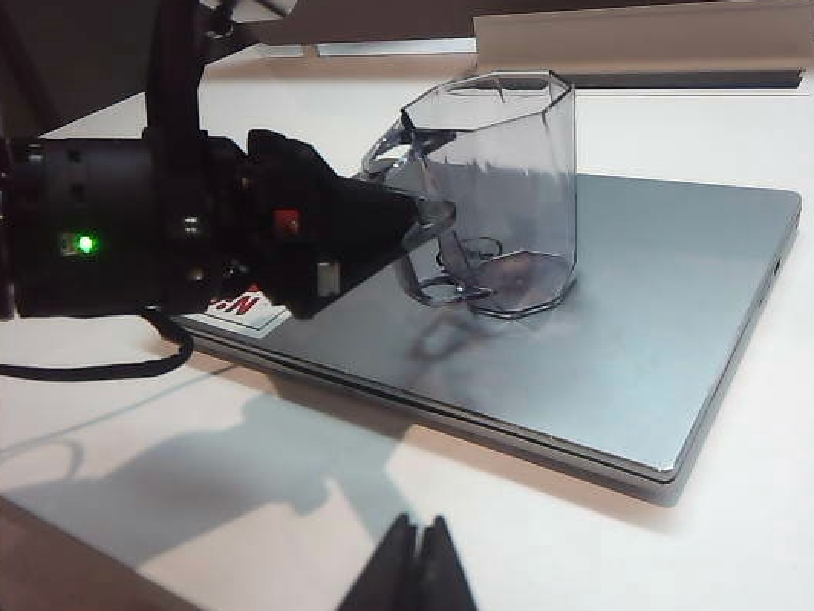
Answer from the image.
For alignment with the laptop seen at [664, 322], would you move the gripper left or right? right
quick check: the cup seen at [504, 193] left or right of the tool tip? right
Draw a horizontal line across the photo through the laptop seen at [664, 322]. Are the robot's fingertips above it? no
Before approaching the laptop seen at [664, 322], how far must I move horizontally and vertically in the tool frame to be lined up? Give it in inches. right: 3.5 in and down: 4.3 in
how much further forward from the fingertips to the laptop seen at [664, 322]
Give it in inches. approx. 8.1 in
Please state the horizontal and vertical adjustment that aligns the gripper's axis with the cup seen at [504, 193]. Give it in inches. right: 0.5 in and down: 1.8 in
